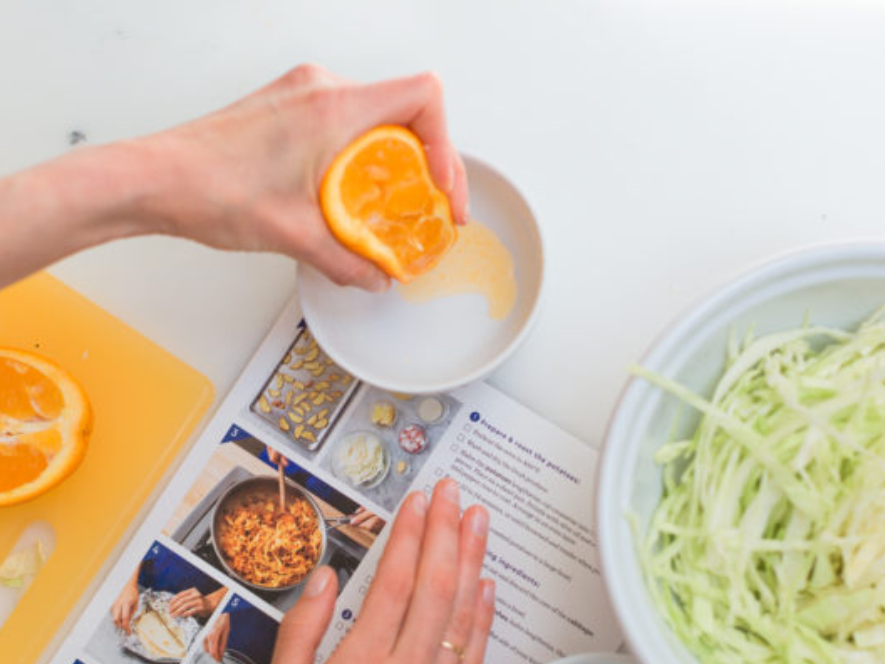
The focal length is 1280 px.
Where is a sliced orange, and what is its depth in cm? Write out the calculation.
Position in the image: (388, 203)
Opposite edges: (354, 140), (423, 272)
Size in pixels = √((423 - 354)² + (272 - 140)²) = 149 px
Actual size ≈ 6.6 cm
Depth = focal length × actual size / size in pixels = 1280 × 6.6 / 149 = 56.7 cm
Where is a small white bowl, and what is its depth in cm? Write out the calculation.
Position in the image: (436, 322)
Opposite edges: (341, 364), (540, 243)
Size in pixels = √((540 - 341)² + (364 - 243)²) = 233 px
Actual size ≈ 11.4 cm
Depth = focal length × actual size / size in pixels = 1280 × 11.4 / 233 = 62.6 cm
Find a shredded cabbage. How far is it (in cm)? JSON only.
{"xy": [865, 525], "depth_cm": 50.9}
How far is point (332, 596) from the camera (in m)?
0.615
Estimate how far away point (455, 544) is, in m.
0.606
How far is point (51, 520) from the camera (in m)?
0.654
